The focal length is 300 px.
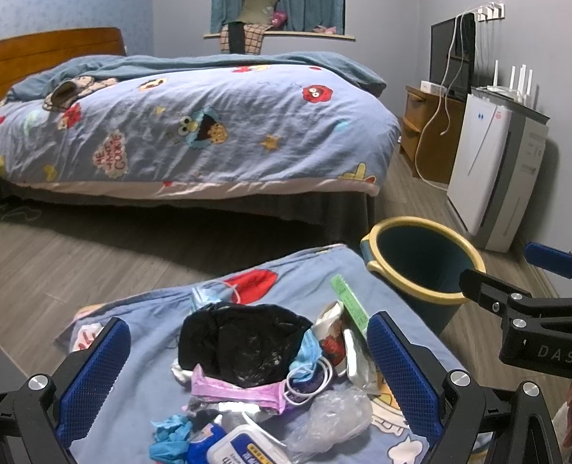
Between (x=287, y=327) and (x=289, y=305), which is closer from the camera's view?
(x=287, y=327)

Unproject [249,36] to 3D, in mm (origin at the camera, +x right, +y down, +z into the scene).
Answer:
(-327, -2113, 2660)

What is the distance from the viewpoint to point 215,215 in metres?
1.084

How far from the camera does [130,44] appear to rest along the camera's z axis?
2390 mm

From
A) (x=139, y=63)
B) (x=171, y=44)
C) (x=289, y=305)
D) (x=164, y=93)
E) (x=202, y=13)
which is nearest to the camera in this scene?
(x=289, y=305)

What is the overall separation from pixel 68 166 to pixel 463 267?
1254mm

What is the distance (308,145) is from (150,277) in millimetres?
577

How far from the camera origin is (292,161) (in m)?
0.678

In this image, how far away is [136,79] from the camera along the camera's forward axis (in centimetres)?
89.5

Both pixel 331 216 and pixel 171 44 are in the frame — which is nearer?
pixel 331 216

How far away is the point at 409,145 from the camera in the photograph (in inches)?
66.58

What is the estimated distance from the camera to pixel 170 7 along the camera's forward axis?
99.89 inches

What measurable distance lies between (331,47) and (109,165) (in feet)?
9.109

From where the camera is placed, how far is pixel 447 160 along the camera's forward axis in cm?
147.1

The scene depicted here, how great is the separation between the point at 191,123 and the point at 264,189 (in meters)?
0.290

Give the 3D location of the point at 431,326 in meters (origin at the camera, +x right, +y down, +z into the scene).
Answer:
(0.281, 0.175, 0.494)

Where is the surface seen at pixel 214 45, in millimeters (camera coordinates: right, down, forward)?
(-746, -2119, 2780)

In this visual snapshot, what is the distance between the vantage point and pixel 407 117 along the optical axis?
173.5 cm

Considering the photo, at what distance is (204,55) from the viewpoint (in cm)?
286.0

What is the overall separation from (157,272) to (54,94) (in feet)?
2.730

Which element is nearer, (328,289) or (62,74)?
(328,289)

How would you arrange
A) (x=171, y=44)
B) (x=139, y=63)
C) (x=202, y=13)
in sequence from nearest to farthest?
(x=139, y=63) → (x=202, y=13) → (x=171, y=44)

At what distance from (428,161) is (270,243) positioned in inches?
43.94
